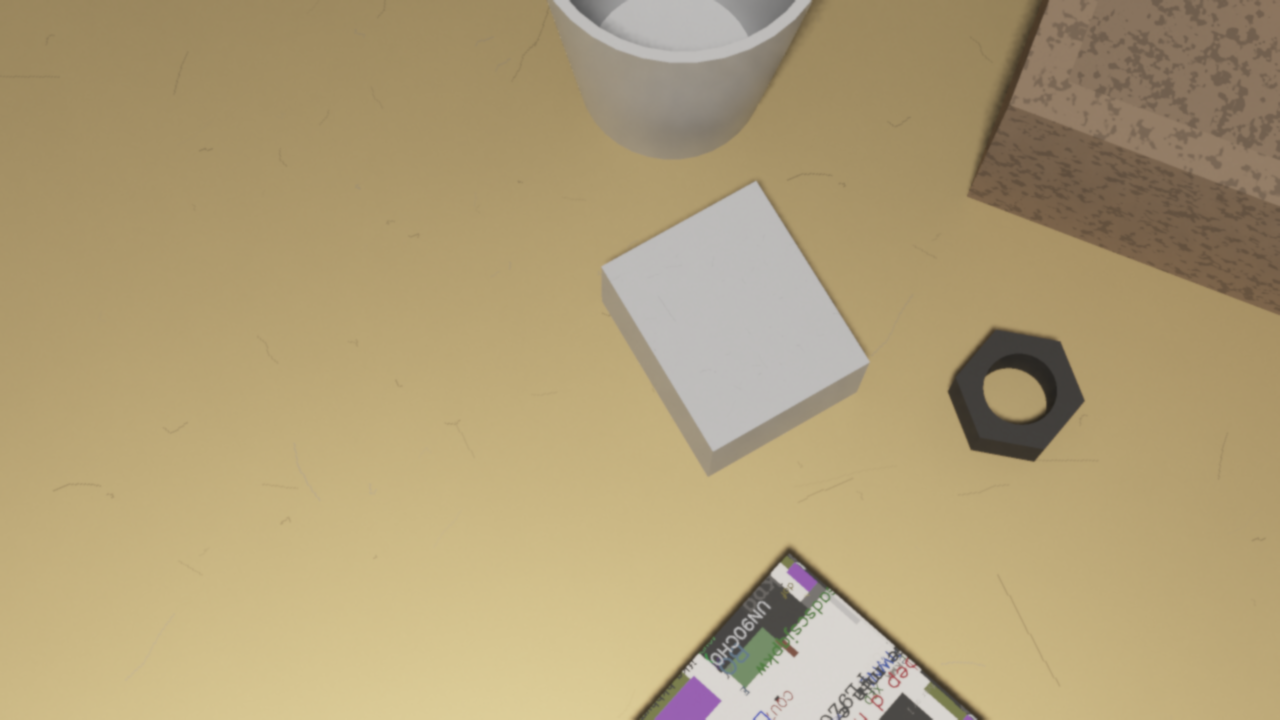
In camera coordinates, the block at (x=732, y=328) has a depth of 629 mm.
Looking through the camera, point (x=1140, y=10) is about 688 mm away.
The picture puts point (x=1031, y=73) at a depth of 605 mm.
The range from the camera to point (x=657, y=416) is 657 mm.
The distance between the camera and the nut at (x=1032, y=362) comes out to 651 mm.
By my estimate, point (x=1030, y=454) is 647 mm from the camera.
